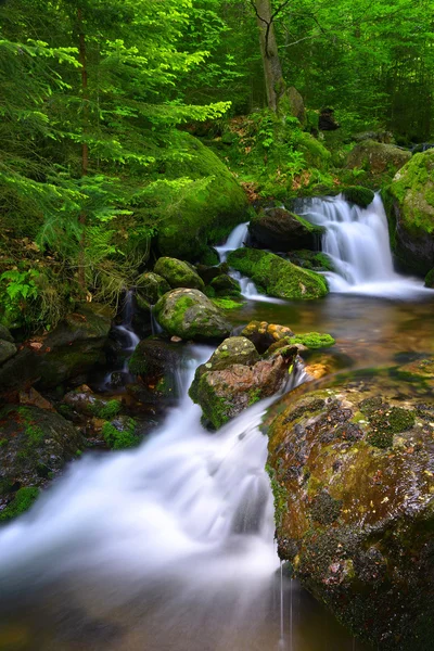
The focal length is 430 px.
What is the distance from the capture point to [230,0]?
15984mm

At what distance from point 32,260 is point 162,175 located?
293 centimetres

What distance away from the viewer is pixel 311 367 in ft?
17.8

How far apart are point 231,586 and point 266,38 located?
16871 mm

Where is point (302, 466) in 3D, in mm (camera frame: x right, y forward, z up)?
(668, 3377, -1103)

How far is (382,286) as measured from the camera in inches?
413

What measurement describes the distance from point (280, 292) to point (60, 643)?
24.7 ft

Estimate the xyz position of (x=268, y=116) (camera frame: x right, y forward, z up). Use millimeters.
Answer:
(1885, 15742, 7640)

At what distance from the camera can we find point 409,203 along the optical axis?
991 cm

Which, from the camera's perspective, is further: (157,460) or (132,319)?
(132,319)

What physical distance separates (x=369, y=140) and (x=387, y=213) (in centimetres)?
715

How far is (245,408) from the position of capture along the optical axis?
5.15m

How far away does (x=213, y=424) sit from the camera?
5.43m

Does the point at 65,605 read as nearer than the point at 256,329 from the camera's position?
Yes

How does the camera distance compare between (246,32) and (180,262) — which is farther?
(246,32)

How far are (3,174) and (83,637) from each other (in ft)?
12.8

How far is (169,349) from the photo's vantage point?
21.6 ft

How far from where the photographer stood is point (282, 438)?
3799 millimetres

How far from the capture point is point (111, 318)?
23.0 ft

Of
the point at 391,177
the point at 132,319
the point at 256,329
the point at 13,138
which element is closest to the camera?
the point at 13,138

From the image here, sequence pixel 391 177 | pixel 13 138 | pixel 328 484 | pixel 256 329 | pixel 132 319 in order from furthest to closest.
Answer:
pixel 391 177
pixel 132 319
pixel 256 329
pixel 13 138
pixel 328 484

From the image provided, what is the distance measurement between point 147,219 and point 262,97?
15.4 m

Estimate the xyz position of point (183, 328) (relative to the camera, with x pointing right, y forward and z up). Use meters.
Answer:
(-0.52, 6.74, -0.04)
